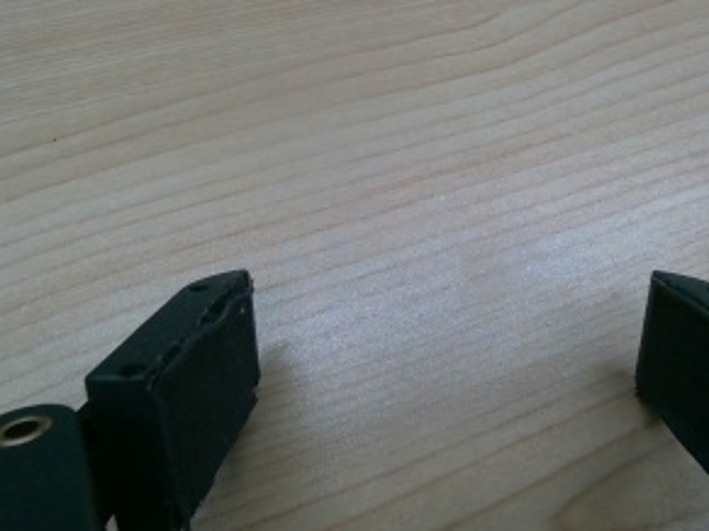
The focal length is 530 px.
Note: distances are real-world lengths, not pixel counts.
[INFO] measured distance point 123,249 to point 74,140: 0.04 m
[INFO] closer one (point 680,10, point 434,351): point 434,351
[INFO] measured depth of point 74,140: 0.14 m
